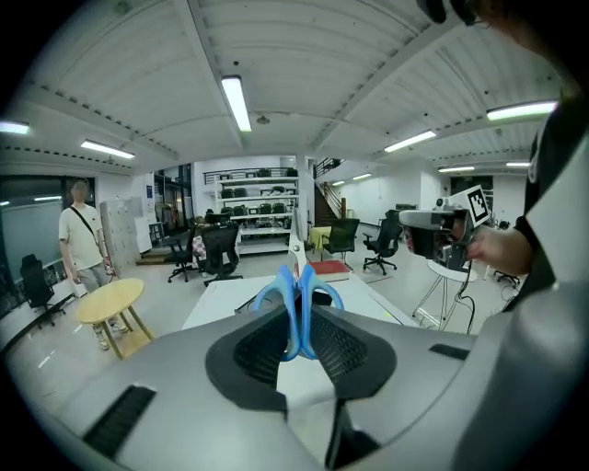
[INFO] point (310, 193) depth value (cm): 581.3
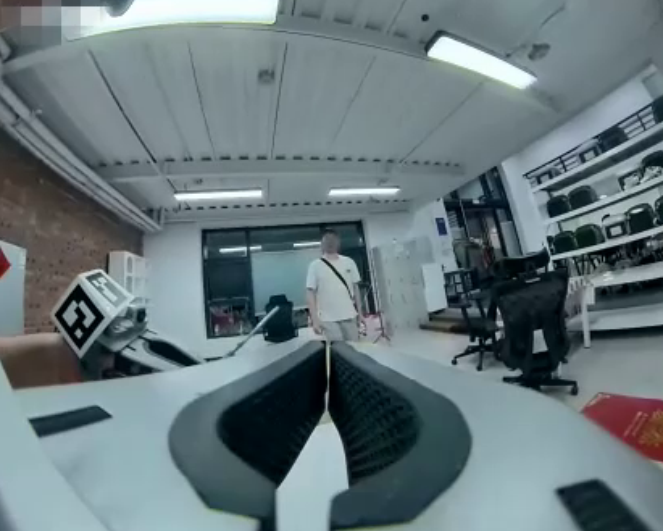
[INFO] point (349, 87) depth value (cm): 190.8
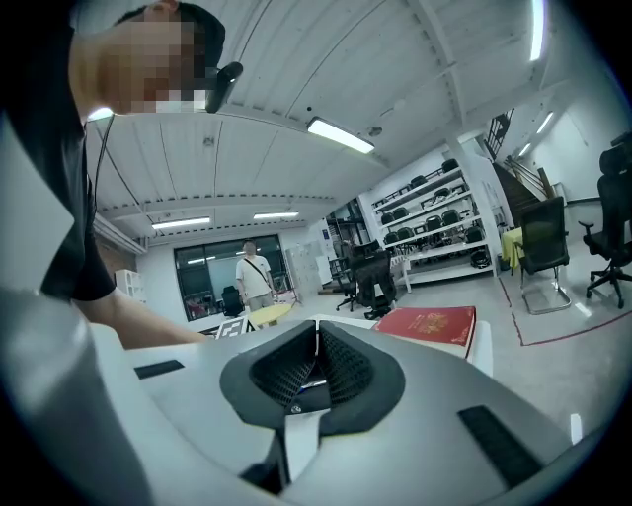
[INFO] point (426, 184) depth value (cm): 220.2
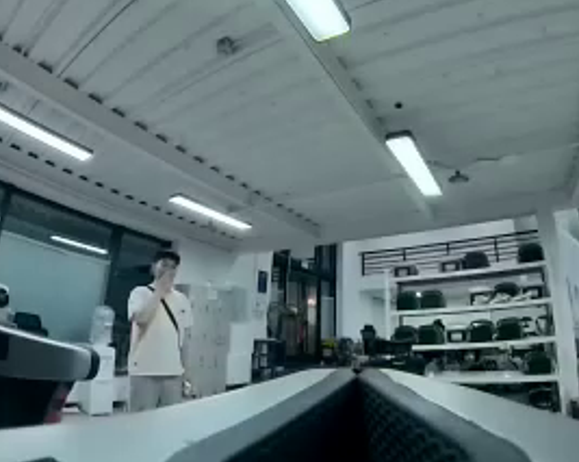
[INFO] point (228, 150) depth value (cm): 337.6
